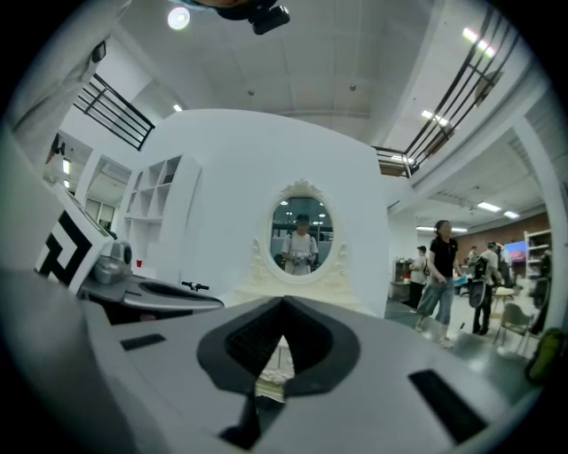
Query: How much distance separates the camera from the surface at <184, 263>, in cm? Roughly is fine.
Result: approximately 102 centimeters
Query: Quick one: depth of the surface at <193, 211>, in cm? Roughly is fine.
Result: approximately 111 centimeters
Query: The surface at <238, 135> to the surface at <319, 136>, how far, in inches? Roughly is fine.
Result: approximately 33 inches
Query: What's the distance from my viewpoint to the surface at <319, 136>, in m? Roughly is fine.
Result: approximately 1.04 meters
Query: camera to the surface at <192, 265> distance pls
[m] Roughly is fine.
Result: approximately 1.00 meters
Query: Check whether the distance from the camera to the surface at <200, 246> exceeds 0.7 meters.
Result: yes
